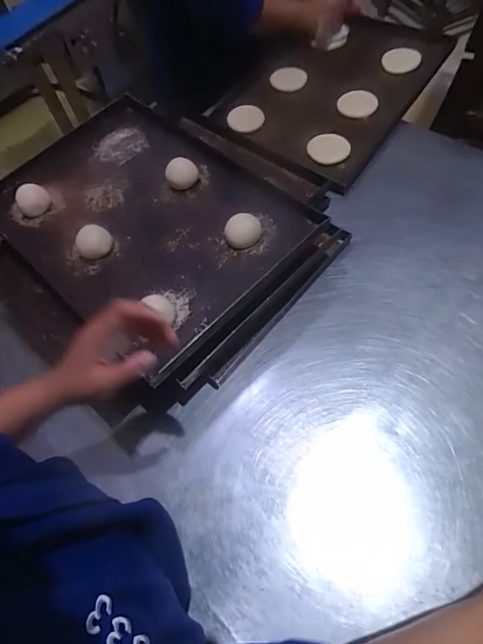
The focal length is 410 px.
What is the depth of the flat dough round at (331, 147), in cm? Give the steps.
Edge pixels: (306, 149), (351, 149)
Actual size ≈ 9.9 cm
Apparent size = 351 - 306 = 45 px
Distance = focal length × actual size / apparent size = 410 × 9.9 / 45 = 90.2 cm
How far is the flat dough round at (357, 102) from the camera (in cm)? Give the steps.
Edge pixels: (336, 104), (378, 104)
Actual size ≈ 9.8 cm
Apparent size = 378 - 336 = 42 px
Distance = focal length × actual size / apparent size = 410 × 9.8 / 42 = 95.7 cm
